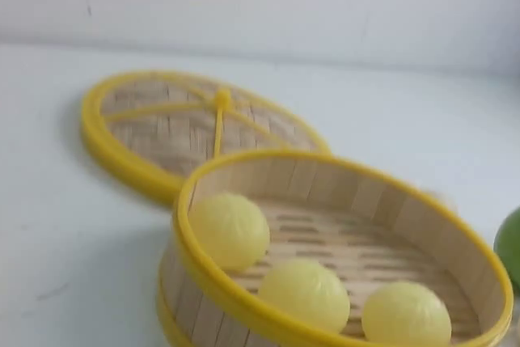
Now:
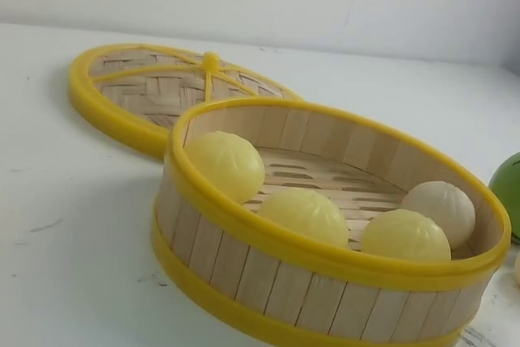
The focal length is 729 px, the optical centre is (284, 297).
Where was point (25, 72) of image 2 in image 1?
[37, 106]
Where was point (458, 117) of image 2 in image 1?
[472, 142]
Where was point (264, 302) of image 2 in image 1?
out of view
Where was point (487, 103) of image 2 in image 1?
[503, 124]
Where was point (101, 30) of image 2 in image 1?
[115, 50]
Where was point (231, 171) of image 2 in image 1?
[236, 239]
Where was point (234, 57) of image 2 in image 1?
[248, 77]
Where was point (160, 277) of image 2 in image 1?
[163, 346]
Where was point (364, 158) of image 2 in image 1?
[372, 209]
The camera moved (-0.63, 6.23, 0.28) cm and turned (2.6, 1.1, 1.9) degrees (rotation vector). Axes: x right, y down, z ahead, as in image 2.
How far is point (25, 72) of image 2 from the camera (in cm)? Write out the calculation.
In image 1: (37, 106)
Lens distortion: small
Corrected for the turn = (37, 106) rotated by (-2.6, -1.1, -1.9) degrees = (18, 148)
Parallax in y = 148 - 72 = 76 px
Pixels from centre = 148 - 297 = -149 px
Depth = (focal length · move down - pixels from centre · move ahead) / parallax = (729 · 6.23 - (-149) · 0.28) / 76 = (4541.67 - (-41.72)) / 76 = 4583.39 / 76 = 60.3 cm
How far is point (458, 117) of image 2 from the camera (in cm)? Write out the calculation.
In image 1: (472, 142)
Lens distortion: small
Corrected for the turn = (472, 142) rotated by (-2.6, -1.1, -1.9) degrees = (451, 171)
Parallax in y = 171 - 117 = 54 px
Pixels from centre = 171 - 297 = -126 px
Depth = (focal length · move down - pixels from centre · move ahead) / parallax = (729 · 6.23 - (-126) · 0.28) / 54 = (4541.67 - (-35.28)) / 54 = 4576.95 / 54 = 84.8 cm
